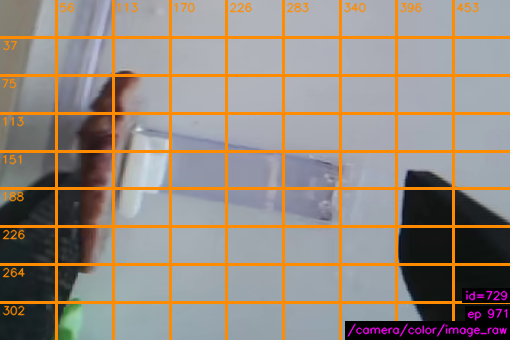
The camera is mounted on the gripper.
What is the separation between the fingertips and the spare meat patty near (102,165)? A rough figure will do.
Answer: 100 millimeters
